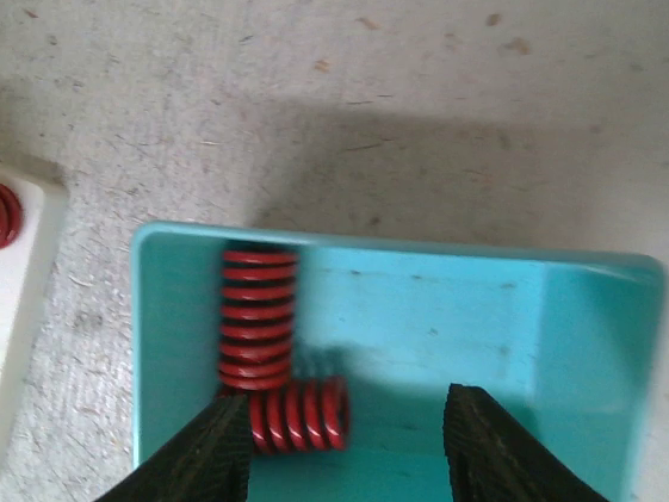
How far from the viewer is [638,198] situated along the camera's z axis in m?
0.18

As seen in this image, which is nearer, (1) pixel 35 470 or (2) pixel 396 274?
(2) pixel 396 274

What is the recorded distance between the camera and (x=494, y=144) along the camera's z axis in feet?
0.60

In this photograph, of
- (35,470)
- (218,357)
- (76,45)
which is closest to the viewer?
(218,357)

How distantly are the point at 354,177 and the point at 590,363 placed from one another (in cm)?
10.9

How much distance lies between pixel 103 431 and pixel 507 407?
18.6 cm

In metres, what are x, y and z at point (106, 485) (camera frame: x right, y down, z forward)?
(-0.111, 0.114, 0.222)

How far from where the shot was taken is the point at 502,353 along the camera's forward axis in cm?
19.1

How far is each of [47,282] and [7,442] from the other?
0.273 feet

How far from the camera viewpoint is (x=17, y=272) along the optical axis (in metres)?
0.20

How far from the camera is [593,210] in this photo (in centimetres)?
18.1

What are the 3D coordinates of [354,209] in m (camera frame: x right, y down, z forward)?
(0.008, -0.017, 0.193)

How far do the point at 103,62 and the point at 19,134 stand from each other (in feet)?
0.17

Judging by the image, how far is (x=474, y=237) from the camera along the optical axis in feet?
0.62

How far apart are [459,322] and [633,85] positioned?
0.370 ft

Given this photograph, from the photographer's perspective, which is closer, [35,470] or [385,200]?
[385,200]

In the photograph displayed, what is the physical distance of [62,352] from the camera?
21.7cm

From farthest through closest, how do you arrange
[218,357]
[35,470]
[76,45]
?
[35,470] > [76,45] > [218,357]

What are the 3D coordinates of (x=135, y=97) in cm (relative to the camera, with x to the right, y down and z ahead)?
(-8.6, -6.7, 20.0)

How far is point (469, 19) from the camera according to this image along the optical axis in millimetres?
180

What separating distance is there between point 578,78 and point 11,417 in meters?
0.29

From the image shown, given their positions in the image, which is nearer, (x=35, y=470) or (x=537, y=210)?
(x=537, y=210)

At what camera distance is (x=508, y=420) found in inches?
3.06
